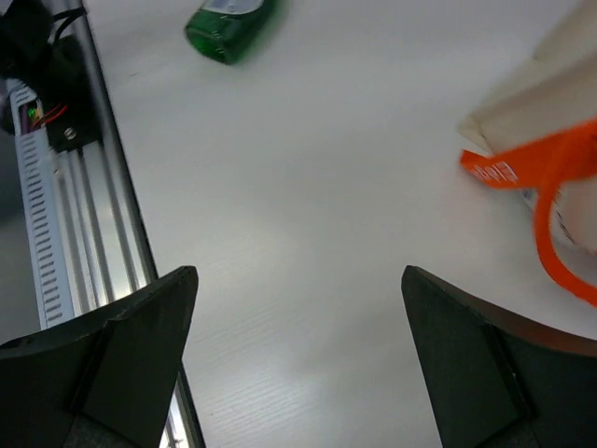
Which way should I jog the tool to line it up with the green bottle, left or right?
left
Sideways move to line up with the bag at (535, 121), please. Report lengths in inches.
8.8 right
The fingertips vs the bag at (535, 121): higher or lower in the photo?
lower
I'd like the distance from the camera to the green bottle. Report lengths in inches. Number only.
18.6
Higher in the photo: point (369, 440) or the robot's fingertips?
the robot's fingertips
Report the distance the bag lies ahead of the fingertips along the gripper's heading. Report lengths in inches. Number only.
8.4
